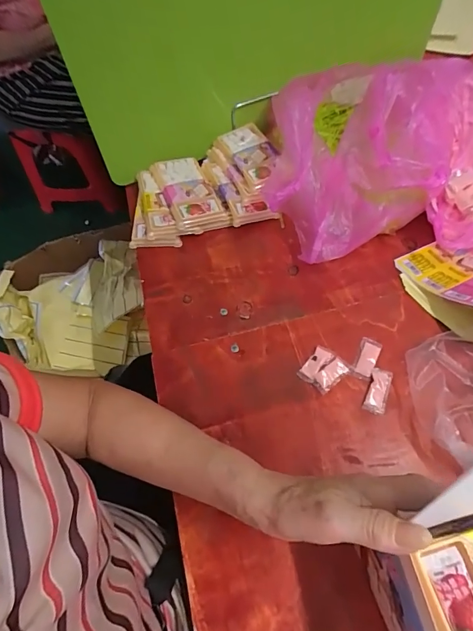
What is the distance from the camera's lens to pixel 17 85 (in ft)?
3.77

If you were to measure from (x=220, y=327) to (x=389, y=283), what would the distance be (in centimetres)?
24.5

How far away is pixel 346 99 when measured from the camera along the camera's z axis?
59.8cm

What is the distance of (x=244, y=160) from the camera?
0.60m

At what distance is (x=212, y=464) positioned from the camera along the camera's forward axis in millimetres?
305

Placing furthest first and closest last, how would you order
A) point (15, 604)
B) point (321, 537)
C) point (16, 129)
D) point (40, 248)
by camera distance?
1. point (16, 129)
2. point (40, 248)
3. point (321, 537)
4. point (15, 604)

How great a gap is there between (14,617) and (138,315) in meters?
0.90

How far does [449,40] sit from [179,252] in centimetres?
81.6

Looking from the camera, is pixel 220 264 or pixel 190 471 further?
pixel 220 264

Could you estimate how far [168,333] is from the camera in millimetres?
519

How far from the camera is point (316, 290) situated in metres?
0.53

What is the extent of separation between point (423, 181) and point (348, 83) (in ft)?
0.68

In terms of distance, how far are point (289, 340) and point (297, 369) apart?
4.2 cm

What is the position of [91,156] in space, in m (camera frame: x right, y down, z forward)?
(-0.508, -0.558, 1.339)

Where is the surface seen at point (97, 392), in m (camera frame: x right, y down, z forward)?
(-0.135, 0.075, 0.371)

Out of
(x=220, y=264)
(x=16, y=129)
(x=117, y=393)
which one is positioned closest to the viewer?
(x=117, y=393)

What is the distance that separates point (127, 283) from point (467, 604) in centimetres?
92.3

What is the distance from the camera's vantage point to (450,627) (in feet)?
0.80

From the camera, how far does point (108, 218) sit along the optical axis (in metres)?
1.61

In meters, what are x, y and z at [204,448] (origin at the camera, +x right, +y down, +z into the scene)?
(-0.027, 0.110, 0.317)

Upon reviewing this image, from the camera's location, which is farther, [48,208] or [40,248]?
[48,208]

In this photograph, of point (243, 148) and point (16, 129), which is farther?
point (16, 129)

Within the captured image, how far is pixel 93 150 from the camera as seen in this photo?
1.30m
